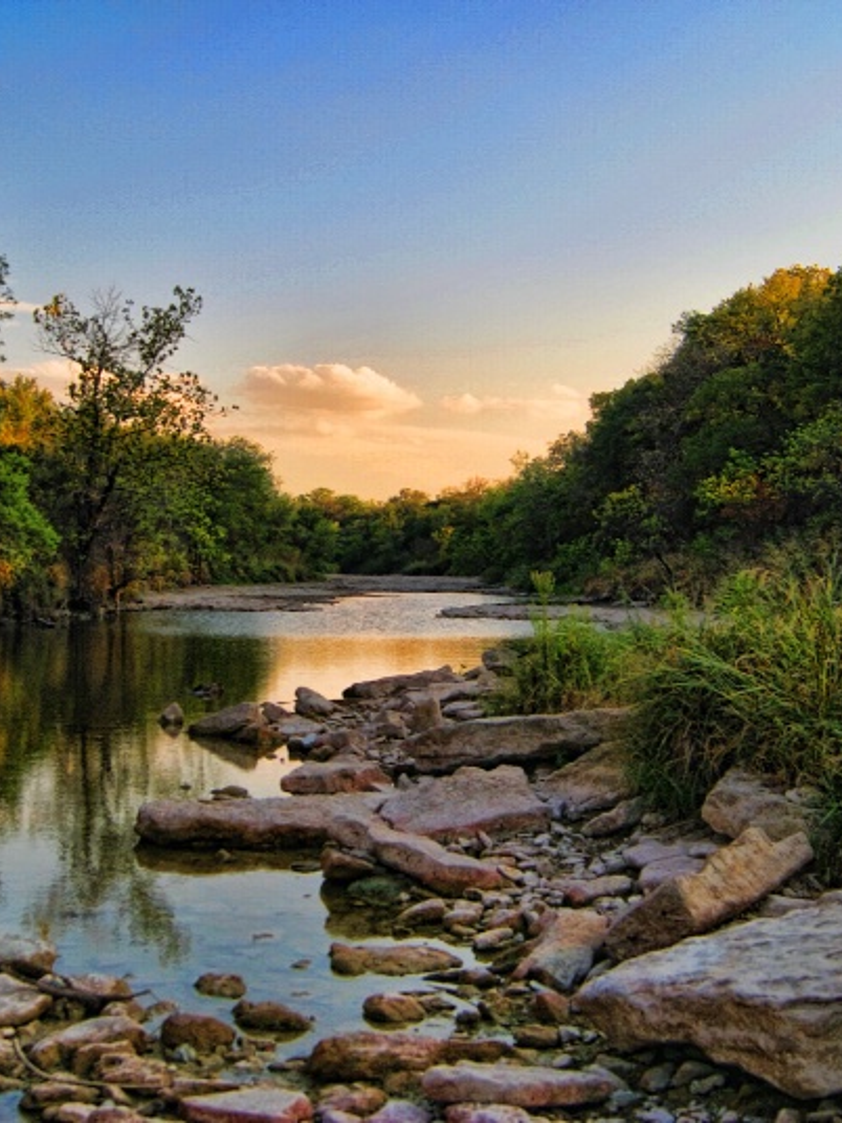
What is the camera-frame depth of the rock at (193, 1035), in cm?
493.0
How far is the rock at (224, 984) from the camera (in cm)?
561.3
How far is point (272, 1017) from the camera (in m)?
5.164
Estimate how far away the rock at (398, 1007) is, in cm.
523.4
